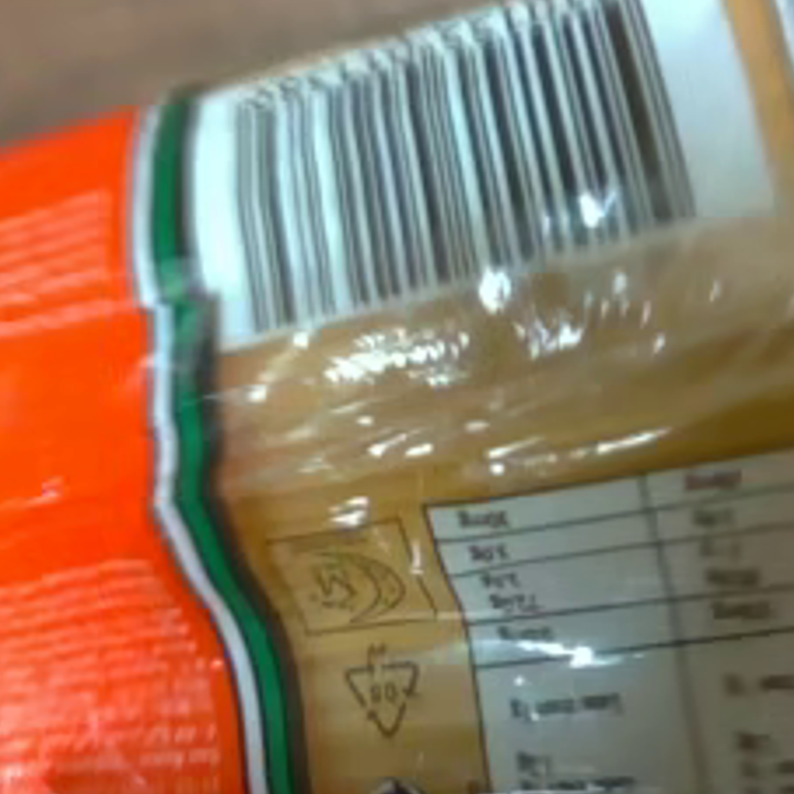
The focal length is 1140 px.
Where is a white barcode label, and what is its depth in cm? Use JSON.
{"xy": [498, 141], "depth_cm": 9.4}
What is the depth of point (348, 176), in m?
0.10
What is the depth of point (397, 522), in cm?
9.9
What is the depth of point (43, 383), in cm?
10.5
